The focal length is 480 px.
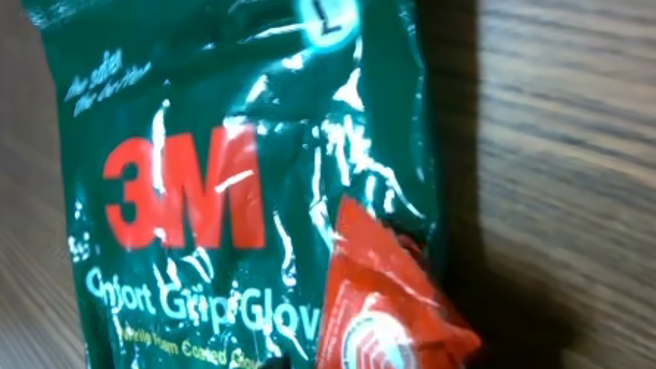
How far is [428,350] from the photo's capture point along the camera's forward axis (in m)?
0.072

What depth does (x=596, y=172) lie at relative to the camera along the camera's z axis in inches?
3.01

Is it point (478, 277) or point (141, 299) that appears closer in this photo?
point (478, 277)

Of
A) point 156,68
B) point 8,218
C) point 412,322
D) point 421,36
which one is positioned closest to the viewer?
point 412,322

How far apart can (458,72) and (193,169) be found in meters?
0.069

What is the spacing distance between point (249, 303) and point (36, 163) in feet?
0.522

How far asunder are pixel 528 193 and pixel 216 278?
0.252 ft

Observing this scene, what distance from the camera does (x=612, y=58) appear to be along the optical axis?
0.243 feet

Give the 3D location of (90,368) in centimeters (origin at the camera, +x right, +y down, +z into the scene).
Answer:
(-7.8, 6.1, 16.1)

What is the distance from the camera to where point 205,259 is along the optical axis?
0.401ft

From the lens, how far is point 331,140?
9.7 centimetres

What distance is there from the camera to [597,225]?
0.077 metres

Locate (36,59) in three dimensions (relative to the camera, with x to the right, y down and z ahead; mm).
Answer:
(-123, -53, 215)

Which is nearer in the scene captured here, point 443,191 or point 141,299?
point 443,191

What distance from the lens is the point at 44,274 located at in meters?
0.227

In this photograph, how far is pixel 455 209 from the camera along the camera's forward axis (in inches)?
3.67

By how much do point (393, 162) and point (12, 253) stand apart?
0.236 m

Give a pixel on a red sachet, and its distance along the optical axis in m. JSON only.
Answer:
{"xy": [383, 331], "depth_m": 0.076}
